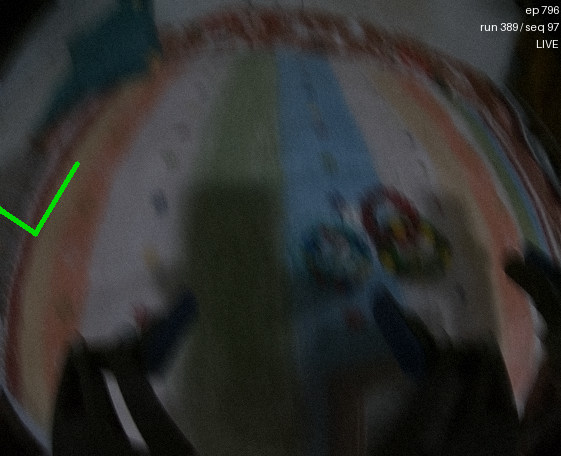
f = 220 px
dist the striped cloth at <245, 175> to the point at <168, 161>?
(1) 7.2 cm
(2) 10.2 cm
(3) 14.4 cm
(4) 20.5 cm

(2)

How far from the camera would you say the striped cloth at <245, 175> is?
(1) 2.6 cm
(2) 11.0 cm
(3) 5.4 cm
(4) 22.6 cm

(4)

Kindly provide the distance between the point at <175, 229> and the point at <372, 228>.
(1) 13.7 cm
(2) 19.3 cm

(2)

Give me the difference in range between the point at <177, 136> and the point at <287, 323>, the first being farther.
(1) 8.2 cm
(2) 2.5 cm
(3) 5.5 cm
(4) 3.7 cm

(1)

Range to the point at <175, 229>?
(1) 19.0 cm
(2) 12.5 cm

(1)

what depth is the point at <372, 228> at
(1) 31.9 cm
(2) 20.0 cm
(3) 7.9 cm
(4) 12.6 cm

(2)

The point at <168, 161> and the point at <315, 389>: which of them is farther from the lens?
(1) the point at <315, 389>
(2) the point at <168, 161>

(2)

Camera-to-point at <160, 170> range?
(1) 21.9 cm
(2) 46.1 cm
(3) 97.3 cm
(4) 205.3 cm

(1)

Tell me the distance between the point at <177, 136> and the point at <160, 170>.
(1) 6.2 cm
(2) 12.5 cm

(1)

